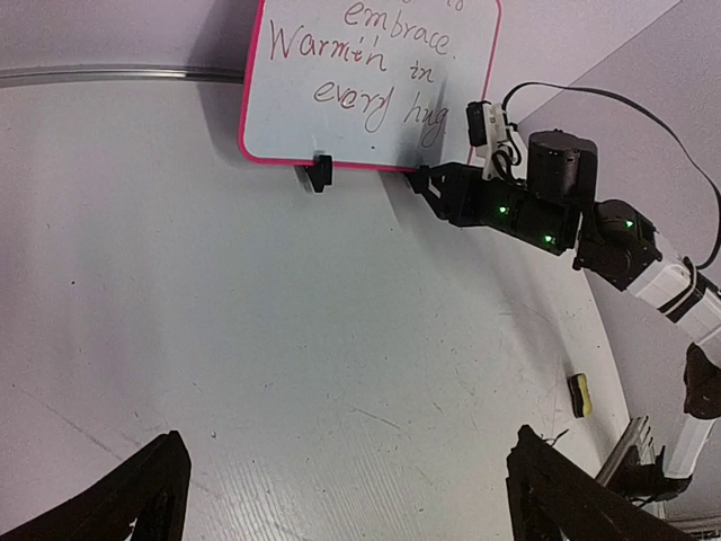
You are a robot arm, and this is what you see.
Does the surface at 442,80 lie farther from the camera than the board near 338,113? yes
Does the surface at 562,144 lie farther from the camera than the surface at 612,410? no
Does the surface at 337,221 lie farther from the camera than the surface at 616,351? no
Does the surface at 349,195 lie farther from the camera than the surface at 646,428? no
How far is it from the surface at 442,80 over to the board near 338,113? About 16.2 cm, straight-line.
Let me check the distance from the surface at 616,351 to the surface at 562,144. Roughly 62.3 cm in a straight line.
